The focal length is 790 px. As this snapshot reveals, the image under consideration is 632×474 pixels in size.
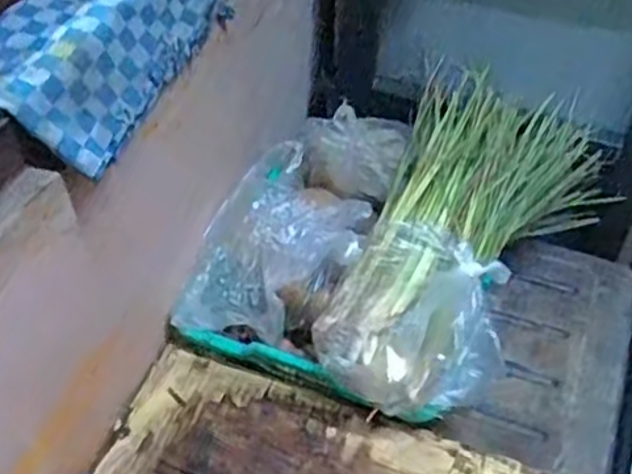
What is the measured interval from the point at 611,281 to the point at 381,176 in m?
0.361

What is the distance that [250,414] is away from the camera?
83.1 centimetres

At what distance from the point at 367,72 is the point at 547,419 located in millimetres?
518

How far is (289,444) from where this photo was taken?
80.6 centimetres

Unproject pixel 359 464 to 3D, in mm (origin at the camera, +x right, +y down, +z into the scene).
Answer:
(43, 228, 791)

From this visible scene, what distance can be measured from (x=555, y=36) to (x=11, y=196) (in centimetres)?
77.2

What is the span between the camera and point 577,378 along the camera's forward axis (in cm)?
95.2

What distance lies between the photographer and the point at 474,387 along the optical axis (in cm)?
81.0

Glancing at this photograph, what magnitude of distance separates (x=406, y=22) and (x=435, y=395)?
1.728ft

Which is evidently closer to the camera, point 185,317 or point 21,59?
point 21,59

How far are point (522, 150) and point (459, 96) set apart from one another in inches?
6.25

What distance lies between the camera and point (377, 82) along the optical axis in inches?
43.94

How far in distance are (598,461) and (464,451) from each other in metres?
0.190

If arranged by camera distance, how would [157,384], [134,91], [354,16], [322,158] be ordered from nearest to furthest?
[134,91]
[157,384]
[322,158]
[354,16]

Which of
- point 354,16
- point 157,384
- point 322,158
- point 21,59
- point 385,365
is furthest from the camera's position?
point 354,16

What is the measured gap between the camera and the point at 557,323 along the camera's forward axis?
1023 mm

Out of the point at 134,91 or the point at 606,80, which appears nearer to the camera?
the point at 134,91

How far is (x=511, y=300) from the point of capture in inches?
41.20

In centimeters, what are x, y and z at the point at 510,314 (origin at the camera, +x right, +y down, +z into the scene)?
(25.0, 10.0, 102.5)

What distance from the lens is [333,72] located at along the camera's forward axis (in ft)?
3.603

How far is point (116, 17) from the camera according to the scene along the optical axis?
66.3 cm

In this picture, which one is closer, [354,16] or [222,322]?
[222,322]

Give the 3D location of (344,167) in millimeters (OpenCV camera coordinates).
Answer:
(35, -85, 959)
